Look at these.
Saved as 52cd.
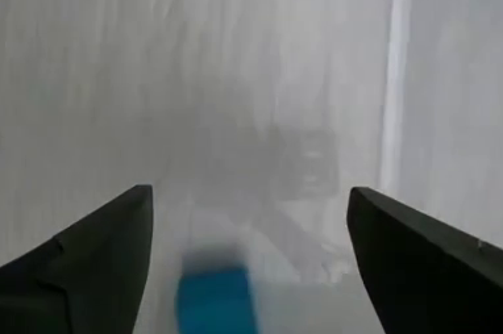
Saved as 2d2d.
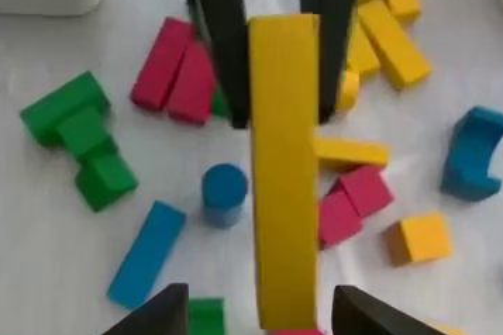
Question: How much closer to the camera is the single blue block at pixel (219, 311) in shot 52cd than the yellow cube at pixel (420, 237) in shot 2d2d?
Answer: 13.5 centimetres

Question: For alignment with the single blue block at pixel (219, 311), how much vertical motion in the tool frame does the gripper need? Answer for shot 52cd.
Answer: Down by 7.3 centimetres

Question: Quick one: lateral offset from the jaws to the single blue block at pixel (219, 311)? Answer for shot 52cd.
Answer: Left by 0.8 centimetres

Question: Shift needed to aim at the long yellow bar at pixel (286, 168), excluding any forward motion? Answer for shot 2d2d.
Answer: Right by 0.6 centimetres, up by 2.8 centimetres

